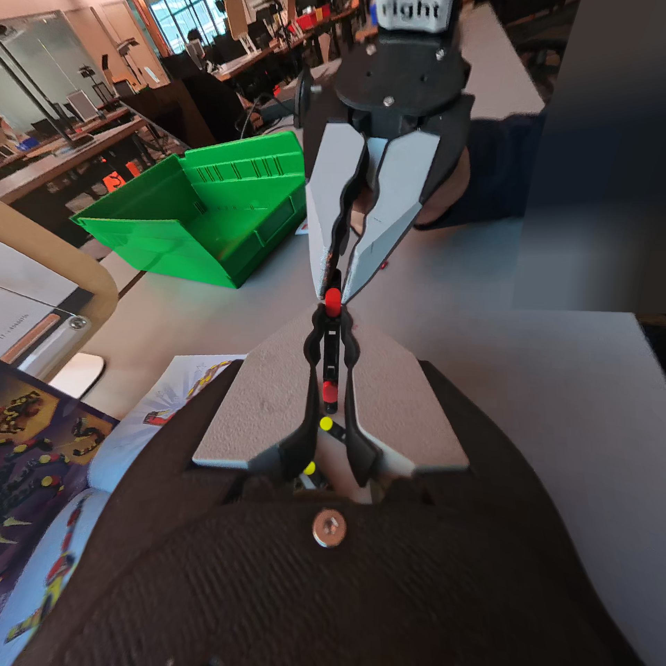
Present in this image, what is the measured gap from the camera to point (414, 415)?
76mm

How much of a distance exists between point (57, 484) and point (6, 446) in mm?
46

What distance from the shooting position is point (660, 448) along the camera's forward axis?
5.72 inches

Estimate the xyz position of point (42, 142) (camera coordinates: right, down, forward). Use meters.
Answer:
(-4.432, -2.910, 4.258)

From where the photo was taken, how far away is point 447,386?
0.085 metres

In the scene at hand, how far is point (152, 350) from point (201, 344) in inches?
2.57

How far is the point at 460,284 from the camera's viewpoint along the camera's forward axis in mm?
254

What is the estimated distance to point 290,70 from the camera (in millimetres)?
3328

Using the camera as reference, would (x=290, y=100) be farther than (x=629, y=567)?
Yes

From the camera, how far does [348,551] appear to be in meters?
0.047

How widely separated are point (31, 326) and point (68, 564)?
0.638 ft

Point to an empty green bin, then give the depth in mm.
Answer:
(202,216), 550 mm

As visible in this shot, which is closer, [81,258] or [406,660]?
[406,660]

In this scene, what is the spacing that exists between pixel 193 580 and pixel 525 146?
33.0cm

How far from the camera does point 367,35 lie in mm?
1788

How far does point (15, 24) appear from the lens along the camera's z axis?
4.476 meters

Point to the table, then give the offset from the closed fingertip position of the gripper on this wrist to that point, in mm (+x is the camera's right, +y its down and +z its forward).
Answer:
[468,360], offset (100, 35, 53)

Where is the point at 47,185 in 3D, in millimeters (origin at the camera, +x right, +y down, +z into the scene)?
(-1418, -732, 1387)

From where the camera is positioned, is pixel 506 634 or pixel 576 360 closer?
pixel 506 634
